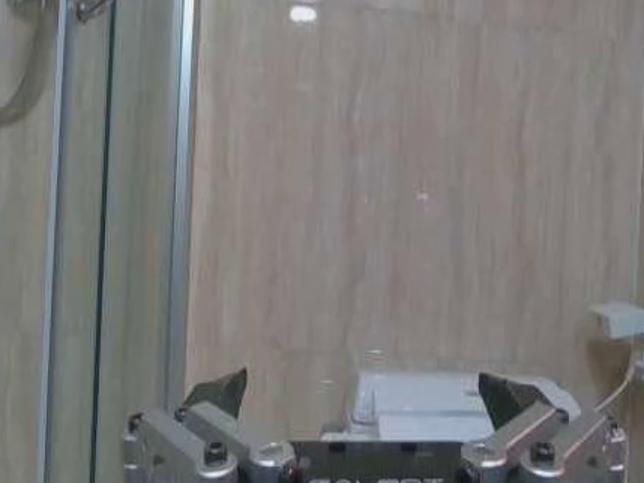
[request] what depth is point x=200, y=291 at
(Unit: m)
[reply] 1.053
[request] Point x=278, y=414 — depth, in m?
[reply] 1.047
[request] If you measured straight from point x=451, y=330 to point x=44, y=147 with a ruler, what would you get, in m?
[reply] 0.929
[request] If I'm looking through this camera, how far away is point x=2, y=314, in m?
[reply] 1.070
[request] What depth would a depth sensor at the camera report for point x=451, y=330, in m?
[reply] 1.100
[request] Quick one: depth of point x=322, y=105, in m?
[reply] 1.090
[request] Where along the depth axis is point x=299, y=360, counting from the camera, in m?
[reply] 1.059
